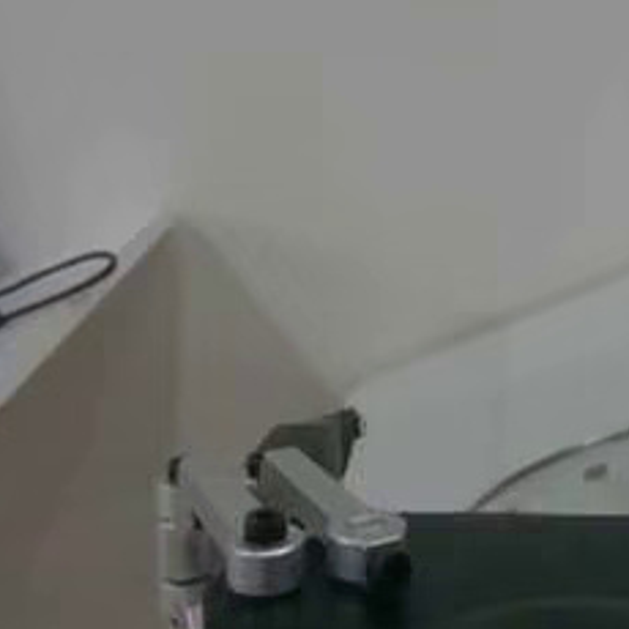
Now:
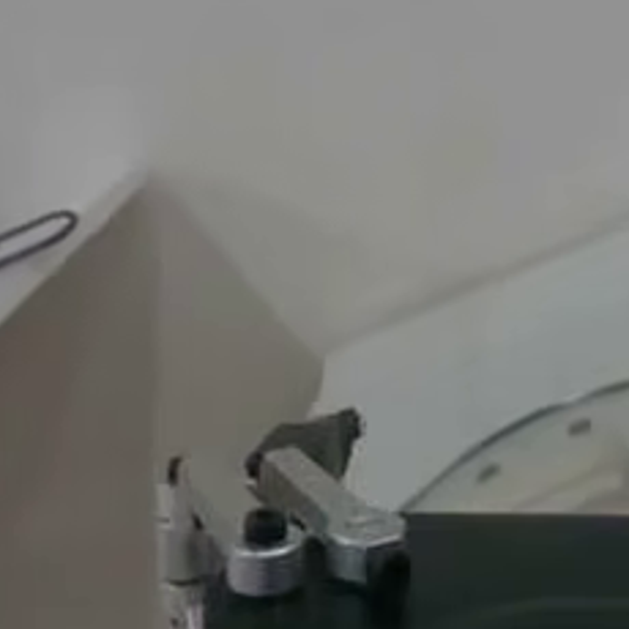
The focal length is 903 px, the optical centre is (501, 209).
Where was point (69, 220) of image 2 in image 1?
[108, 261]
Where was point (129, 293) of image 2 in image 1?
[157, 328]
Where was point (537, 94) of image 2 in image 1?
[557, 142]
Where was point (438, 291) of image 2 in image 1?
[457, 330]
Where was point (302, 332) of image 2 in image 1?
[323, 368]
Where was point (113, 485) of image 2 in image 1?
[134, 514]
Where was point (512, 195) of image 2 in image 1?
[531, 239]
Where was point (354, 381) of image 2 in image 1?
[375, 418]
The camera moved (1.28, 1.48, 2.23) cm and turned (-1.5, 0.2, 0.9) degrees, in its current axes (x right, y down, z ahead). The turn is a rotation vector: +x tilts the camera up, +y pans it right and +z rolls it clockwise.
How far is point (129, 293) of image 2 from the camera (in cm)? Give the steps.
Same point in image 1: (157, 328)
Lens distortion: small
With the camera's turn undone = (157, 328) rotated by (1.5, -0.2, -0.9) degrees = (156, 310)
Parallax in x = 156 - 129 = 27 px
Pixels from centre = 156 - 501 = -345 px
Depth = (focal length * move right - pixels from centre * move ahead) / parallax = (903 * 1.28 - (-345) * 2.23) / 27 = (1155.84 - (-769.35)) / 27 = 1925.19 / 27 = 71.3 cm
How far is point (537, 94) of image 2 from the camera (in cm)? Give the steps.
Same point in image 1: (557, 142)
Lens distortion: small
With the camera's turn undone = (557, 142) rotated by (1.5, -0.2, -0.9) degrees = (553, 117)
Parallax in y = 117 - 94 = 23 px
Pixels from centre = 117 - 209 = -92 px
Depth = (focal length * move down - pixels from centre * move ahead) / parallax = (903 * 1.48 - (-92) * 2.23) / 23 = (1336.44 - (-205.16)) / 23 = 1541.6 / 23 = 67.0 cm
